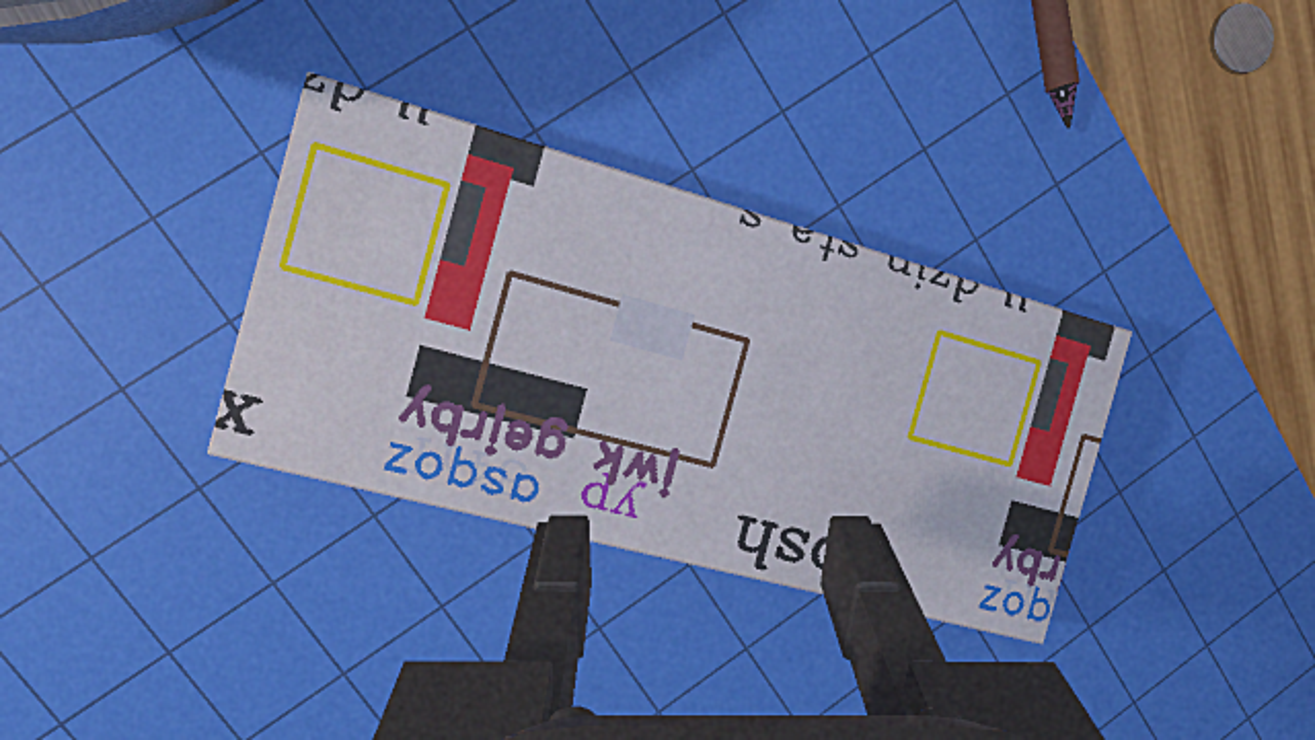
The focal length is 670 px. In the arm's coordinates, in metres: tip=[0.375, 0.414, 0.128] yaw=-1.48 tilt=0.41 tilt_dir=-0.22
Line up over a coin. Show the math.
Coin: pixel (1242, 38)
Spot straight below the gripper: (658, 476)
Error right in the image: about 0.193 m
Error up in the image: about 0.134 m
Image right, in the arm's axes = (cos(yaw), sin(yaw)) = (cos(-1.48), sin(-1.48)) = (0.091, -0.996)
Image up, in the arm's axes = (-sin(yaw), cos(yaw)) = (0.996, 0.091)
Move = error right * image right + error up * image up = 0.193 * (0.091, -0.996) + 0.134 * (0.996, 0.091) = (0.151, -0.180) m
Goal = tip + move = (0.375, 0.414) + (0.151, -0.180) = (0.526, 0.234) m
Distance to move = sqrt(0.151^2 + (-0.180)^2) = 0.235 m
Lined up already (within 0.02 m)? 0.235 >= 0.02, so no
